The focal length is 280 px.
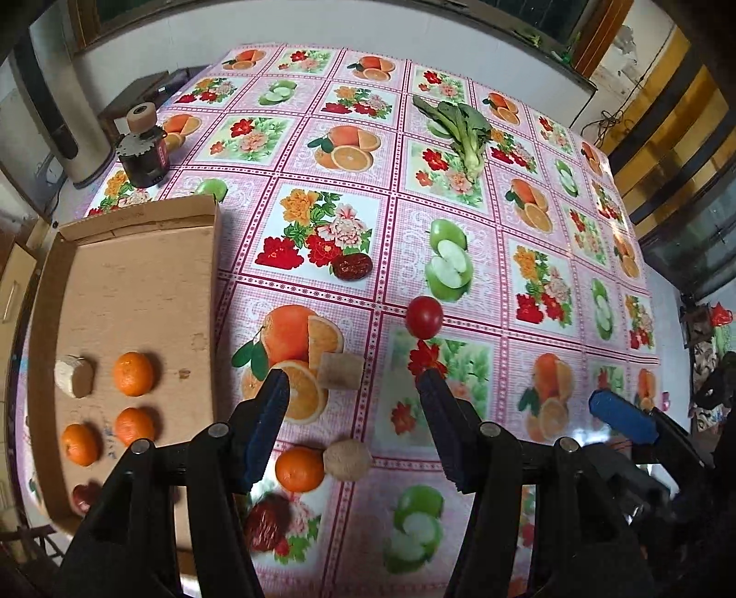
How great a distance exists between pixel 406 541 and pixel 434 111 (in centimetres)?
49.5

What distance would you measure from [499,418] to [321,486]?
157mm

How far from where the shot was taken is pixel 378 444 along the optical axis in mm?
191

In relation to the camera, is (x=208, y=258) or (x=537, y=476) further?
(x=208, y=258)

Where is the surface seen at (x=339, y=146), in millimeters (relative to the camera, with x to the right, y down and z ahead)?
(-16, -179, 292)

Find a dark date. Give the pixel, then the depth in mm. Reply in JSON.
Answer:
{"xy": [269, 527], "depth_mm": 139}

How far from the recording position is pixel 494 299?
0.246m

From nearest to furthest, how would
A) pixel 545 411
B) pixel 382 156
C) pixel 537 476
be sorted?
pixel 537 476, pixel 545 411, pixel 382 156

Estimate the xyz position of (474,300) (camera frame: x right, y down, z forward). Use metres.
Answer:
(0.111, 0.000, 0.243)

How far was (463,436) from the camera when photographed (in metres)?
0.072

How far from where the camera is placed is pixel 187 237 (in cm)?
22.7

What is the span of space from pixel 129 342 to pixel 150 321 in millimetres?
28

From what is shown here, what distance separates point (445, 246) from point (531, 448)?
22.0cm

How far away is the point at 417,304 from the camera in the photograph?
8.25 inches

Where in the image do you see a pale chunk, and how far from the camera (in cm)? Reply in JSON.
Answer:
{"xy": [347, 460], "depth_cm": 16.4}

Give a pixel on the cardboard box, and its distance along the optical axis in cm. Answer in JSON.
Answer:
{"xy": [137, 294], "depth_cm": 19.8}

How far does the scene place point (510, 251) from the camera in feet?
0.885

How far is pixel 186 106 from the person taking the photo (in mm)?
298

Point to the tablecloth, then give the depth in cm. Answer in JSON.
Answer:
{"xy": [528, 285], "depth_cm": 25.9}

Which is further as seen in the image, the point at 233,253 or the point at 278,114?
the point at 278,114

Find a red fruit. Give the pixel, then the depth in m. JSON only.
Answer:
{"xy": [423, 317], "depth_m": 0.206}

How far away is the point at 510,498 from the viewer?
1.79 inches
